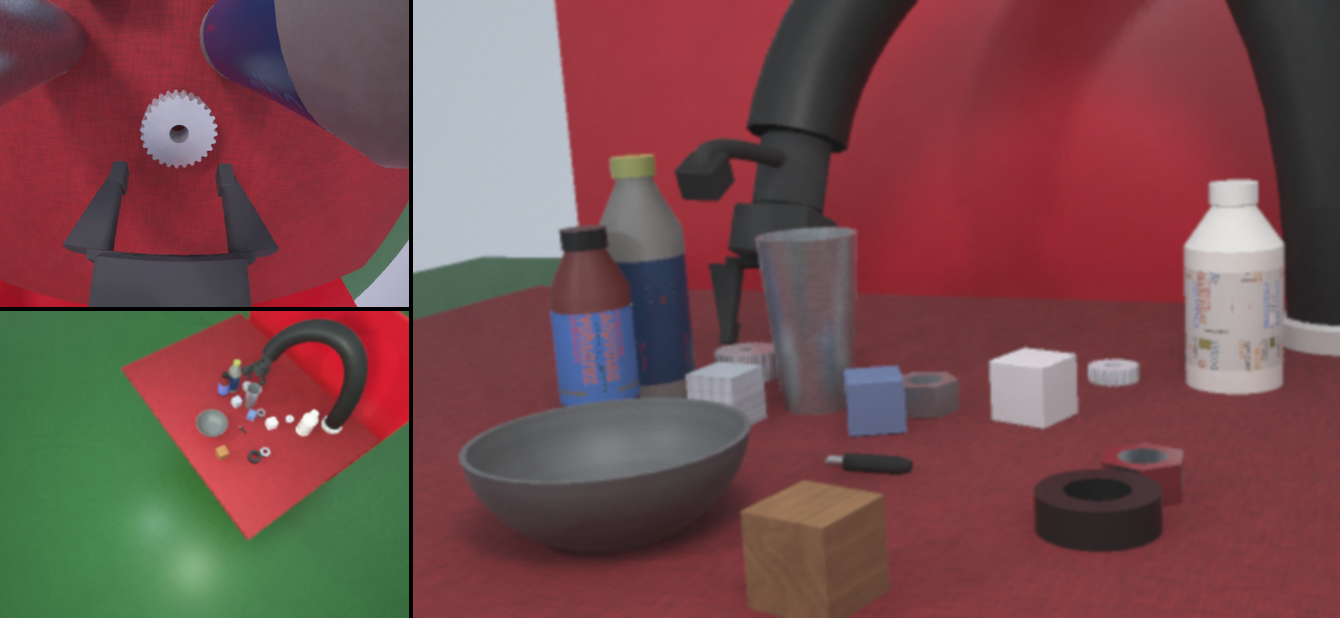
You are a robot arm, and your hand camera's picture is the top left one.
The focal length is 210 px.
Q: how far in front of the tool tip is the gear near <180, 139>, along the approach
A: 0.3 inches
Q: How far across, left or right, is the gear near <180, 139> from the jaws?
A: right 0.2 inches
